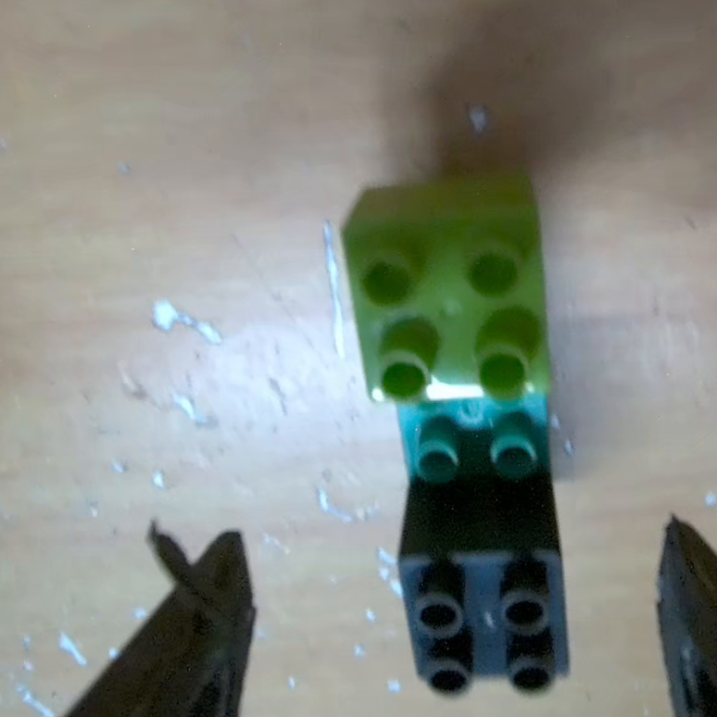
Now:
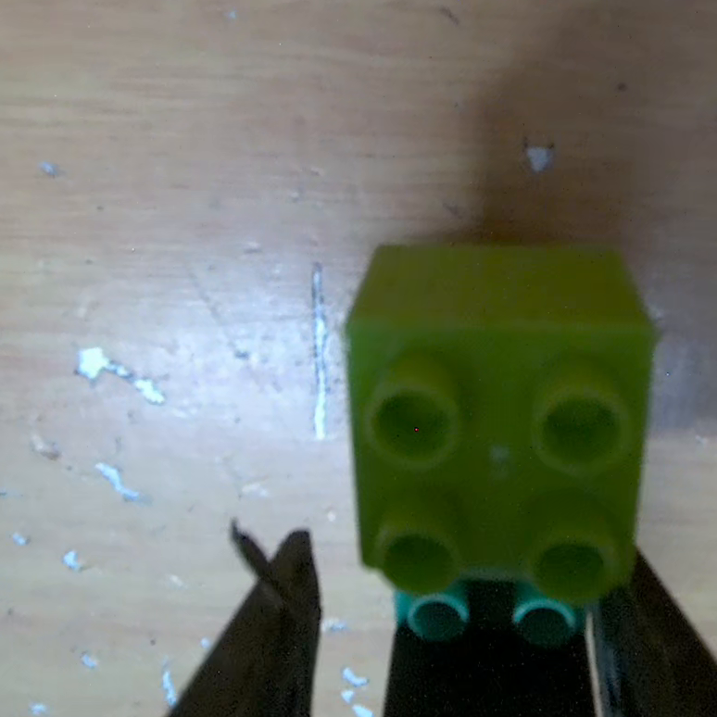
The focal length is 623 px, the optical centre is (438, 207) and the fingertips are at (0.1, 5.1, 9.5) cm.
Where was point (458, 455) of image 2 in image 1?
[425, 305]
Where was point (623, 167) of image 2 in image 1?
[541, 119]
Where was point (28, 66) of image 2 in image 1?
[105, 95]
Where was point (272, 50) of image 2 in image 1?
[279, 63]
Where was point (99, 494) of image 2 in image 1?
[177, 422]
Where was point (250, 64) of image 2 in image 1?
[264, 75]
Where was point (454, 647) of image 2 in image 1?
[450, 484]
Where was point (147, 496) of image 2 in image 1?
[214, 420]
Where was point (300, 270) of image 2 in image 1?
[314, 225]
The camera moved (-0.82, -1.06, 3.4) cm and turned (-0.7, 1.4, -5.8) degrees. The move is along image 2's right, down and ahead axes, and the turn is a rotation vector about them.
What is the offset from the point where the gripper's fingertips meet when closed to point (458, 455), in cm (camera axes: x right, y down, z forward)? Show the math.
Match in image 1: (425, 305)
Lens distortion: small
Without the rotation = (425, 305) rotated by (0.7, -1.4, 5.8) degrees = (400, 295)
Shift in y = 295 − 455 = -160 px
Pixels from centre = 295 − 207 = 88 px
Depth = (focal length × move down − pixels from centre × move ahead) ÷ shift = (623 × (-1.06) − 88 × 3.4) ÷ (-160) = (-660.38 − 299.2) ÷ (-160) = -959.58 ÷ (-160) = 6.0 cm
Right of the camera ≈ 0.2 cm
Down from the camera ≈ 2.2 cm
Offset = (right, down, depth) − fingertips = (0.2, 2.2, 6.0) − (0.1, 5.1, 9.5) = (0.1, -2.9, -3.5) cm
Between the fingers? no
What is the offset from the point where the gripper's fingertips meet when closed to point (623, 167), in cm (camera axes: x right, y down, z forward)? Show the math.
Match in image 1: (541, 119)
Lens distortion: small
Without the rotation = (541, 119) rotated by (0.7, -1.4, 5.8) degrees = (534, 122)
Shift in x = 534 − 623 = -89 px
Pixels from centre = 534 − 438 = 96 px
Depth = (focal length × move right − pixels from centre × move ahead) ÷ shift = (623 × (-0.82) − 96 × 3.4) ÷ (-89) = (-510.86 − 326.4) ÷ (-89) = -837.26 ÷ (-89) = 9.4 cm
Right of the camera = (x − centre x) × depth ÷ focal length = (623 − 438) × 9.4 ÷ 623 = 2.8 cm
Down from the camera = (y − centre y) × depth ÷ focal length = (167 − 207) × 9.4 ÷ 623 = -0.6 cm
Offset = (right, down, depth) − fingertips = (2.8, -0.6, 9.4) − (0.1, 5.1, 9.5) = (2.7, -5.7, -0.1) cm
Between the fingers? no
